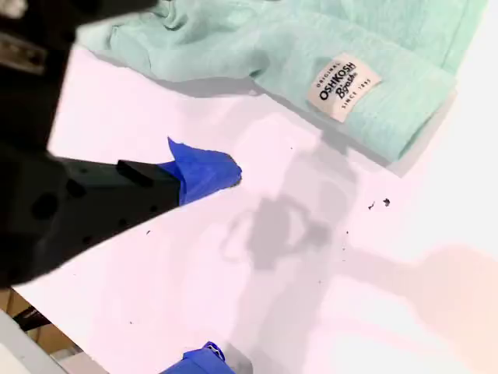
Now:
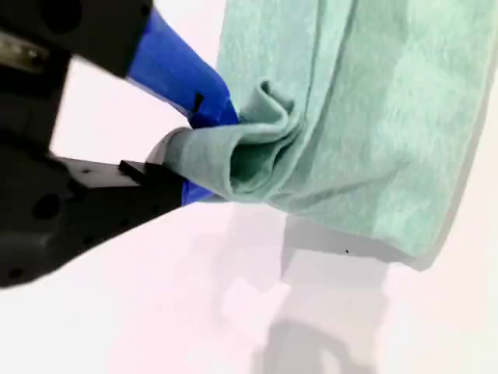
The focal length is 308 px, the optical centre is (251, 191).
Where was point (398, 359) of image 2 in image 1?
[189, 127]
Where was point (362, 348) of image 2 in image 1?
[177, 126]
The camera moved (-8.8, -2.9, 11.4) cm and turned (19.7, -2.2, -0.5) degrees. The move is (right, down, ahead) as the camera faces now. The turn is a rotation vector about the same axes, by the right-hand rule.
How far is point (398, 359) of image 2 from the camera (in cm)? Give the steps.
Same point in image 1: (189, 127)
Lens distortion: small
Without the rotation = (189, 127) rotated by (-19.7, 2.2, 0.5) degrees = (202, 234)
Shift in x = 202 − 398 = -196 px
Pixels from centre = 202 − 251 = -49 px
Depth = (focal length × move right − pixels from centre × move ahead) / shift = (308 × (-8.8) − (-49) × 11.4) / (-196) = (-2710.4 − (-558.6)) / (-196) = -2151.8 / (-196) = 11.0 cm
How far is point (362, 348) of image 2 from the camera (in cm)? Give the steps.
Same point in image 1: (177, 126)
Lens distortion: small
Without the rotation = (177, 126) rotated by (-19.7, 2.2, 0.5) degrees = (190, 233)
Shift in x = 190 − 362 = -172 px
Pixels from centre = 190 − 251 = -61 px
Depth = (focal length × move right − pixels from centre × move ahead) / shift = (308 × (-8.8) − (-61) × 11.4) / (-172) = (-2710.4 − (-695.4)) / (-172) = -2015 / (-172) = 11.7 cm
